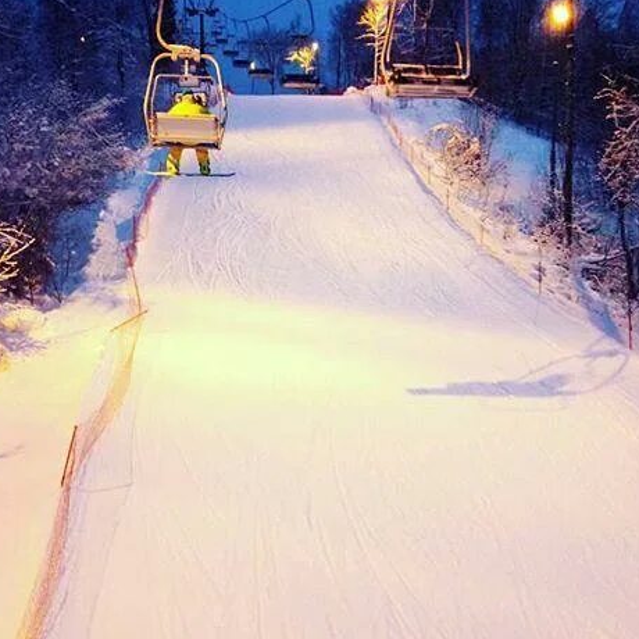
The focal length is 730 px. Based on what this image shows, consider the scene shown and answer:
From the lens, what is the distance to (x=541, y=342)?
14603 mm

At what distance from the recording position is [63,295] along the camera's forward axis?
701 inches

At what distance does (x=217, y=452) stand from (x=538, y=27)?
160 feet

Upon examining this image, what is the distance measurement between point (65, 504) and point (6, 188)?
497 inches

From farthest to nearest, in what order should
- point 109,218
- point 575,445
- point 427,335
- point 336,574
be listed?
point 109,218
point 427,335
point 575,445
point 336,574

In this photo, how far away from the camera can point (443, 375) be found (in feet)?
41.3

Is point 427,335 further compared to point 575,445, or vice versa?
point 427,335

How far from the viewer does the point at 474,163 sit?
26610 millimetres

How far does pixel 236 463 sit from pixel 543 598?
155 inches

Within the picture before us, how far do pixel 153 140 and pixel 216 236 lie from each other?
8.96m

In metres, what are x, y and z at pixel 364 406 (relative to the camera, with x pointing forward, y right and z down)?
(11.05, 0.67, 1.31)

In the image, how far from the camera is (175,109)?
42.1 feet

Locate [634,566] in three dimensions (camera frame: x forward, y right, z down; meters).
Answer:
(7.52, 3.18, 2.50)

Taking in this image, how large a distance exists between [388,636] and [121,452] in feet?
14.5

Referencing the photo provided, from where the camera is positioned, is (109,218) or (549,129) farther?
(549,129)

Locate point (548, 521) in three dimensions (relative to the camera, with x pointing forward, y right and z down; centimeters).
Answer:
(825, 254, 225)

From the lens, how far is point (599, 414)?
37.0 feet

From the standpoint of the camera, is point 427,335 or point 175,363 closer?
point 175,363

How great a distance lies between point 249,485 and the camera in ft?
28.4

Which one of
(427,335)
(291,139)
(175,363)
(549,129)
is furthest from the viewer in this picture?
(549,129)

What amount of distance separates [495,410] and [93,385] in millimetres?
6119

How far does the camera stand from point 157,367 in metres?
12.2

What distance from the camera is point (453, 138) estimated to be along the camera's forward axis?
27.6m
